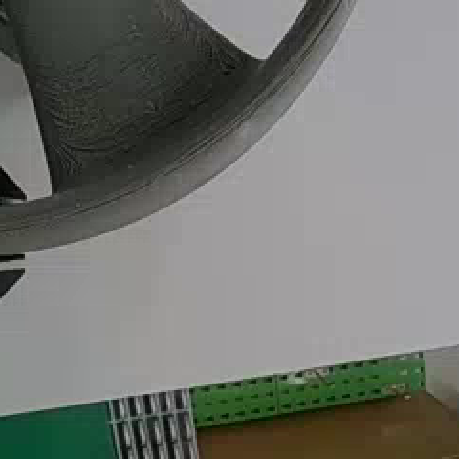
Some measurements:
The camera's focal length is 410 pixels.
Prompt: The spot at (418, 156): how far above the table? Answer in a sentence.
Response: Its height is 0 cm.

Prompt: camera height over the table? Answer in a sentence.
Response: It's 34 cm up.

